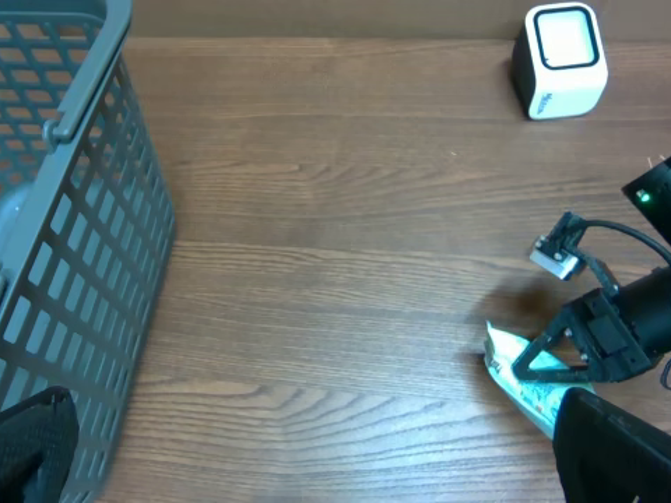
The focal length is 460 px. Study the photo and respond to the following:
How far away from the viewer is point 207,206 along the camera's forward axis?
0.562 metres

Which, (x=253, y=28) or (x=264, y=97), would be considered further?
(x=253, y=28)

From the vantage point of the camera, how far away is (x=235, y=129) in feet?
2.037

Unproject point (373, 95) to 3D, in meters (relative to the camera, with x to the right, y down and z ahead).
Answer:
(0.053, -0.220, 0.646)

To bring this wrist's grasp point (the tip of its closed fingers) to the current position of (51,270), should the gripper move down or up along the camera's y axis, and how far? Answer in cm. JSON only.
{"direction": "up", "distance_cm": 2.2}

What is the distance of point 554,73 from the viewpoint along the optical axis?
57.3 centimetres

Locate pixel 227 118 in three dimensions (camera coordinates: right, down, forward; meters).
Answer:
(-0.153, -0.188, 0.631)

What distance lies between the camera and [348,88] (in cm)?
65.3

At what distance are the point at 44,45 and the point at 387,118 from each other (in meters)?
0.409

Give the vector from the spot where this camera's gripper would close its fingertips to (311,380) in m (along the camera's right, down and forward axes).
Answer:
(-0.019, 0.098, 0.368)

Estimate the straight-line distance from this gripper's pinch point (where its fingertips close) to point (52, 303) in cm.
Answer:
24.9

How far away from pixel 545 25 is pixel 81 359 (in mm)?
635

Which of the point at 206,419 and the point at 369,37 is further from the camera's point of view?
the point at 369,37

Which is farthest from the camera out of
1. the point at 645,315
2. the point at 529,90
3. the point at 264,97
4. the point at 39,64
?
the point at 264,97

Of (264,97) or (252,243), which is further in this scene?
(264,97)

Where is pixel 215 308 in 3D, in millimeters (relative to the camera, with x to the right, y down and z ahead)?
(-134, 63, 499)

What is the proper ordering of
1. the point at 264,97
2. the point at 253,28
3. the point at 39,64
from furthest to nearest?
the point at 253,28, the point at 264,97, the point at 39,64

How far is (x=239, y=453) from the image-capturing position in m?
0.431

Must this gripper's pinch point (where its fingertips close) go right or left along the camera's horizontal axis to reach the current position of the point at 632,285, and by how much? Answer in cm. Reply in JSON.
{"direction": "right", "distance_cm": 23.9}

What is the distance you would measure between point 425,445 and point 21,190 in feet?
1.835

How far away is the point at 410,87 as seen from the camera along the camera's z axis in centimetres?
65.2

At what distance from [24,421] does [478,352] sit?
45.4cm

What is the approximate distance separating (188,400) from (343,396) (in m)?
0.158

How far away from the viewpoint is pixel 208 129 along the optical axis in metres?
0.621

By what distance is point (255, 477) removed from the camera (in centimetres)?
42.1

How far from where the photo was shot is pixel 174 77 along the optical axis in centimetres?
67.0

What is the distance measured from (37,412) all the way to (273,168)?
528 mm
